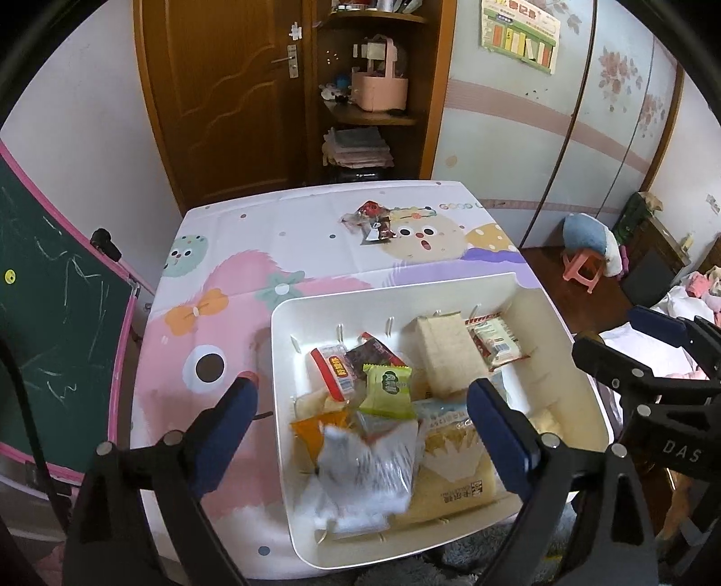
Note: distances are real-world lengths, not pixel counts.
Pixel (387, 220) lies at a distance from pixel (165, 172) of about 58.7 inches.
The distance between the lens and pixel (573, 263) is 50.5 inches.
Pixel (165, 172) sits 46.1 inches from the camera.
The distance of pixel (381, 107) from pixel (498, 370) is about 39.5 inches.
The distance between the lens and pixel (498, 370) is 12.0 inches.
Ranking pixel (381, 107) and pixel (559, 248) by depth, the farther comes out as pixel (559, 248).
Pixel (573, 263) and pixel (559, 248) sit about 13.9 inches from each other.
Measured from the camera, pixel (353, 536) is 7.6 inches away.
